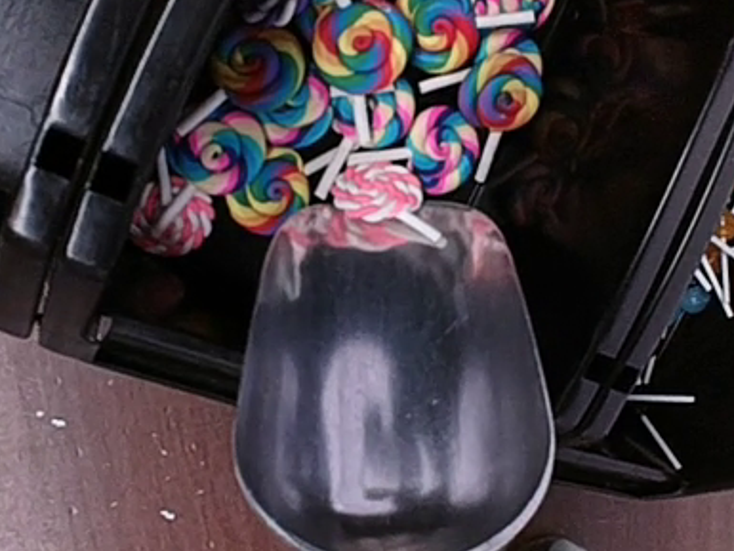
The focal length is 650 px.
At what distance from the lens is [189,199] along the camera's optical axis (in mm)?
168

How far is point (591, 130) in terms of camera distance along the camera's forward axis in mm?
168

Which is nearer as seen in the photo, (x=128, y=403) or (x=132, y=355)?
(x=132, y=355)

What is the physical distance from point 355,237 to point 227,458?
0.114 meters

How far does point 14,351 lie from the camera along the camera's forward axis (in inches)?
7.67

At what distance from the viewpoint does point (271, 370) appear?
0.394 feet

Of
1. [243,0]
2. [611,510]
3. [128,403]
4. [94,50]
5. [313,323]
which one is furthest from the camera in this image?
[611,510]

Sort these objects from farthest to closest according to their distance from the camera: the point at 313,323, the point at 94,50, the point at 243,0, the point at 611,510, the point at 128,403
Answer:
the point at 611,510 > the point at 128,403 > the point at 243,0 > the point at 313,323 > the point at 94,50

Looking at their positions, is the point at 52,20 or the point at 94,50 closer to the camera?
the point at 94,50

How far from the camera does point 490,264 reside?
14.6cm

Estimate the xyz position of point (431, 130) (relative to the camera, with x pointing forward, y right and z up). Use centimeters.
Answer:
(18.3, 1.9, 4.2)

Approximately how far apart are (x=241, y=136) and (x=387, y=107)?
41 millimetres

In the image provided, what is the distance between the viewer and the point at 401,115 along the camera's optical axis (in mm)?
177

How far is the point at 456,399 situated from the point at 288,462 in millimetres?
34

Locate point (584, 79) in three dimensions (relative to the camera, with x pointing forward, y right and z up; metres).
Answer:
(0.175, 0.063, 0.057)

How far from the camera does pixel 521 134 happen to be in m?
0.194

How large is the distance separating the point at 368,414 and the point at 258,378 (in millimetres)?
22

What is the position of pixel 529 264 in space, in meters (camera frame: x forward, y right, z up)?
(0.174, 0.044, 0.003)

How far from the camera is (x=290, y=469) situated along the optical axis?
0.352ft

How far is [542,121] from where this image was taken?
18.7 centimetres

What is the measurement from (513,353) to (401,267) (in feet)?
0.101

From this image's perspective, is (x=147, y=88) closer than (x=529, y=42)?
Yes

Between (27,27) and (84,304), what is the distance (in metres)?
0.088
